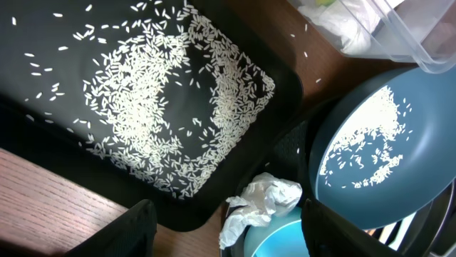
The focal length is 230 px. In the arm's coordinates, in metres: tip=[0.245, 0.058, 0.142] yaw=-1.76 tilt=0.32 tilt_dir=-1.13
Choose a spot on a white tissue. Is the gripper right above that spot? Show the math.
White tissue: at (269, 197)
Going straight down, the gripper lands at: (190, 124)
Gap right in the image ≈ 0.076 m
Gap up in the image ≈ -0.073 m
Image right, in the arm's axes = (cos(yaw), sin(yaw)) = (cos(-1.76), sin(-1.76)) = (-0.188, -0.982)
Image up, in the arm's axes = (-sin(yaw), cos(yaw)) = (0.982, -0.188)
Move = gap right · image right + gap up · image up = 0.076 · (-0.188, -0.982) + (-0.073) · (0.982, -0.188) = (-0.086, -0.061) m
Goal = tip + move = (0.245, 0.058) + (-0.086, -0.061) = (0.159, -0.003) m
Length of the move = √((-0.086)² + (-0.061)²) = 0.105 m
Lined up (within 0.02 m)? 0.105 ≥ 0.02, so no
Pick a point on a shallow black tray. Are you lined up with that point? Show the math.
Shallow black tray: at (40, 142)
Going straight down, the gripper lands at: (190, 124)
Gap right in the image ≈ -0.127 m
Gap up in the image ≈ -0.005 m
Image right, in the arm's axes = (cos(yaw), sin(yaw)) = (cos(-1.76), sin(-1.76)) = (-0.188, -0.982)
Image up, in the arm's axes = (-sin(yaw), cos(yaw)) = (0.982, -0.188)
Move = gap right · image right + gap up · image up = -0.127 · (-0.188, -0.982) + (-0.005) · (0.982, -0.188) = (0.019, 0.126) m
Goal = tip + move = (0.245, 0.058) + (0.019, 0.126) = (0.264, 0.184) m
Length of the move = √(0.019² + 0.126²) = 0.127 m
Lined up (within 0.02 m)? 0.127 ≥ 0.02, so no
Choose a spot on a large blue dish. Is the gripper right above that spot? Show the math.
Large blue dish: at (375, 205)
Going straight down, the gripper lands at: (190, 124)
Gap right in the image ≈ 0.234 m
Gap up in the image ≈ -0.116 m
Image right, in the arm's axes = (cos(yaw), sin(yaw)) = (cos(-1.76), sin(-1.76)) = (-0.188, -0.982)
Image up, in the arm's axes = (-sin(yaw), cos(yaw)) = (0.982, -0.188)
Move = gap right · image right + gap up · image up = 0.234 · (-0.188, -0.982) + (-0.116) · (0.982, -0.188) = (-0.158, -0.208) m
Goal = tip + move = (0.245, 0.058) + (-0.158, -0.208) = (0.087, -0.150) m
Length of the move = √((-0.158)² + (-0.208)²) = 0.261 m
Lined up (within 0.02 m)? 0.261 ≥ 0.02, so no
